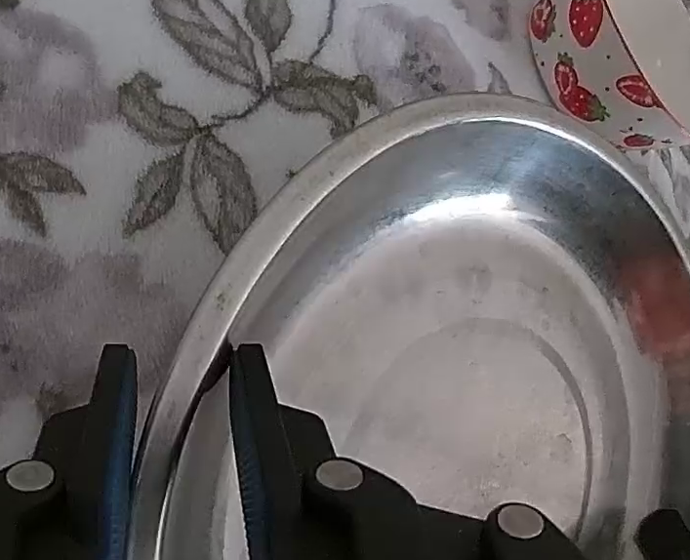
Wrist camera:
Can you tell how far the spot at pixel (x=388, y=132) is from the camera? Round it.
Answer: around 0.14 m
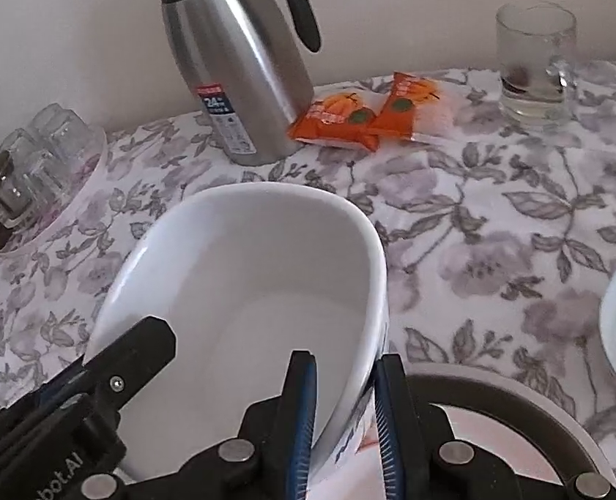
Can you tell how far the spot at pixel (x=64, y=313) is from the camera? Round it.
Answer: around 0.48 m
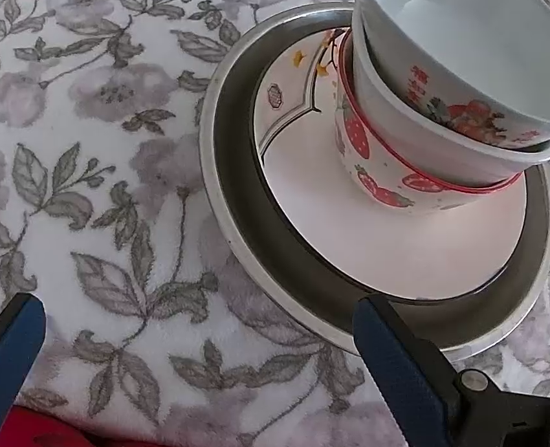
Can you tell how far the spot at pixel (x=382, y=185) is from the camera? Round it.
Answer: around 0.19 m
